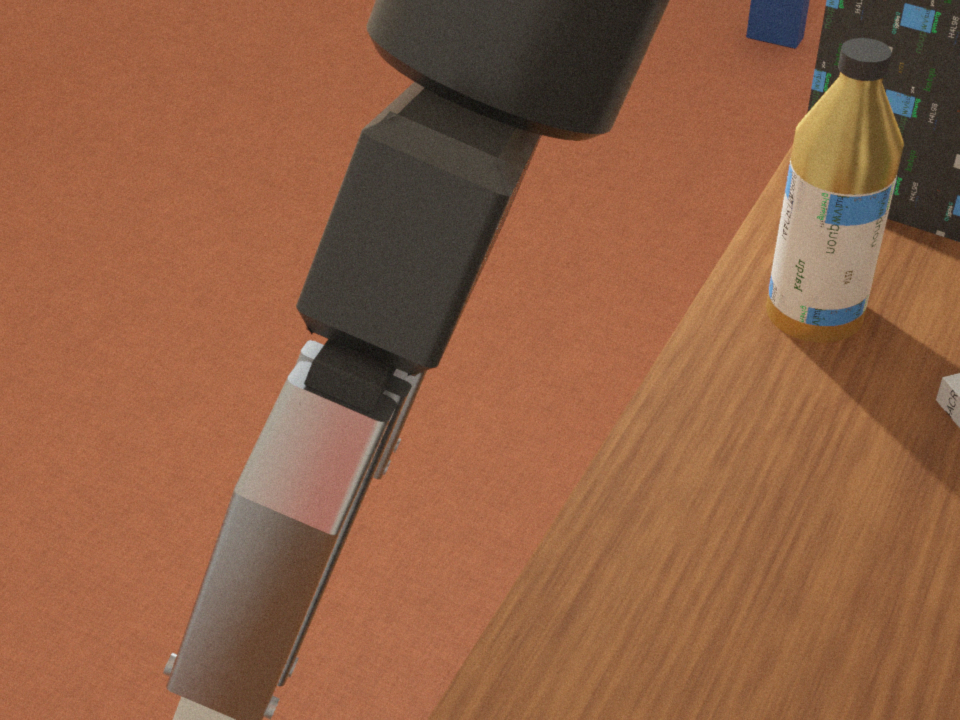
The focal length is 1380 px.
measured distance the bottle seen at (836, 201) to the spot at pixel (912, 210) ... 7.7 inches
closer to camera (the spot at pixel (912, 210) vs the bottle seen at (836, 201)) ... the bottle seen at (836, 201)
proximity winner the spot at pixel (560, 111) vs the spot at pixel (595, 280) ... the spot at pixel (560, 111)
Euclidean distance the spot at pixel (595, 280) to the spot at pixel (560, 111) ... 82.5 inches
